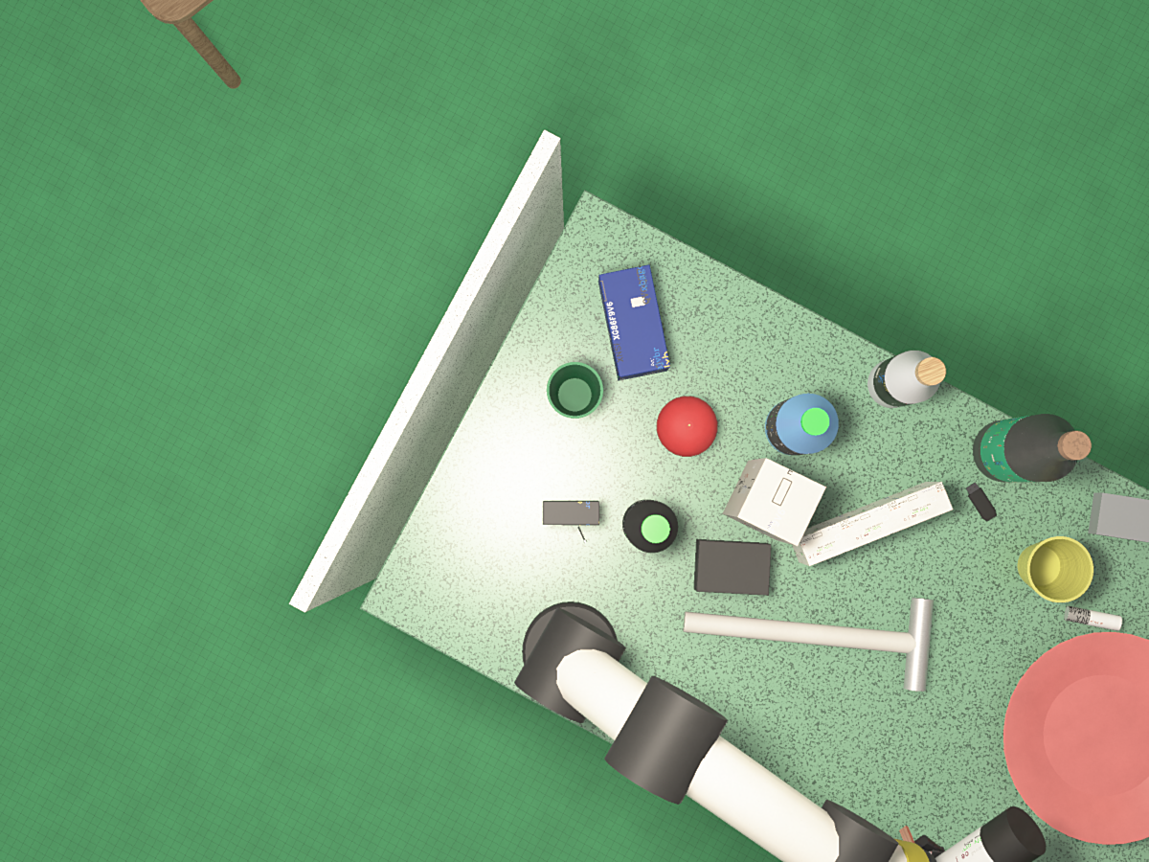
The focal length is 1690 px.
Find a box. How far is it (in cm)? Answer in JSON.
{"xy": [633, 323], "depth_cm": 199.5}
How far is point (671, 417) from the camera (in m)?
2.004
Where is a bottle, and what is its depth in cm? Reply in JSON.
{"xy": [1029, 448], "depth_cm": 185.1}
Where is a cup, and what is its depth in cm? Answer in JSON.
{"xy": [574, 390], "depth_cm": 206.3}
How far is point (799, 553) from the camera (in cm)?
201.1
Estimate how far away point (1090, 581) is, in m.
1.972
